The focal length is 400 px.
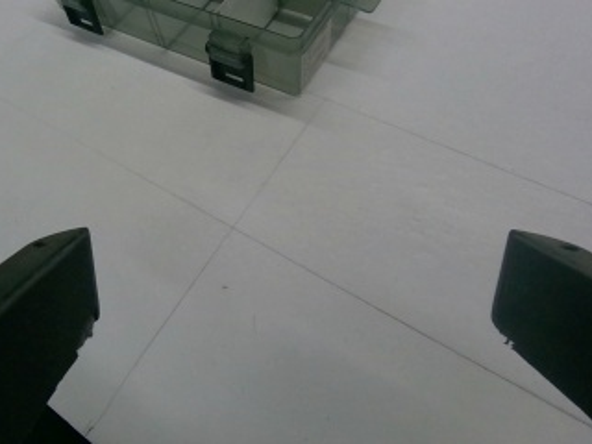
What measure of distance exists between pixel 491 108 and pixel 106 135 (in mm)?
214

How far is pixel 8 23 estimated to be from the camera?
0.883ft

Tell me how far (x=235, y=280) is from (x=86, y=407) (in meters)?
0.083

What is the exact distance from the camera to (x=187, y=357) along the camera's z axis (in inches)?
6.67

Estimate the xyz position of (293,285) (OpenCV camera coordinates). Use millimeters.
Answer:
(-2, 29, 183)

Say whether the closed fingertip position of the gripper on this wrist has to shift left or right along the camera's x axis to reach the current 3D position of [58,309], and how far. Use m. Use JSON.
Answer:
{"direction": "left", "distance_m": 0.042}

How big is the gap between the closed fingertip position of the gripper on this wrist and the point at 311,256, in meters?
0.078

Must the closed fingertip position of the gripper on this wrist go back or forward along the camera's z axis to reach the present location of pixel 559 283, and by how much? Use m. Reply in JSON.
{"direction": "back", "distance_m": 0.033}

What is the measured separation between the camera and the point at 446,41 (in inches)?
9.78

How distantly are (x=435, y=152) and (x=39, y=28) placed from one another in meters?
0.276

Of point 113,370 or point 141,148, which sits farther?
point 141,148

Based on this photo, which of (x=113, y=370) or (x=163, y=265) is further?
(x=163, y=265)

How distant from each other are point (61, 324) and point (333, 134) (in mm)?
174

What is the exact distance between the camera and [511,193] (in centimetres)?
20.3

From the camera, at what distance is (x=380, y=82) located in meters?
0.235

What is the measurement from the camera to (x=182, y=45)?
0.775 feet

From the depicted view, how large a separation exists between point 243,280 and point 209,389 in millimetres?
49

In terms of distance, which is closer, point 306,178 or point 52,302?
point 52,302

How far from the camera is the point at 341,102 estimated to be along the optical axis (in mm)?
229

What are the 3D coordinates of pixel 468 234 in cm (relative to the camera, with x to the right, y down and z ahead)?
(7.9, 0.6, 19.4)

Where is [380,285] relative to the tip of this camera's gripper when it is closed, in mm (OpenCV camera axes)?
(39, 22, 71)

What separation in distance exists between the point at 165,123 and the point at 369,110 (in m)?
0.115

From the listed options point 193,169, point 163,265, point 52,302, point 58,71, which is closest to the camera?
point 52,302

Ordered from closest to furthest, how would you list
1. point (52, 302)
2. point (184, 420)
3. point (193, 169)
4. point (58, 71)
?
point (52, 302) → point (184, 420) → point (193, 169) → point (58, 71)

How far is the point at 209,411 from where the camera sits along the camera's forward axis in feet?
0.527

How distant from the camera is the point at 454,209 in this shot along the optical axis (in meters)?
0.200

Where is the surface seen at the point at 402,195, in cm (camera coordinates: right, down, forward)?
(5.1, -1.3, 20.3)
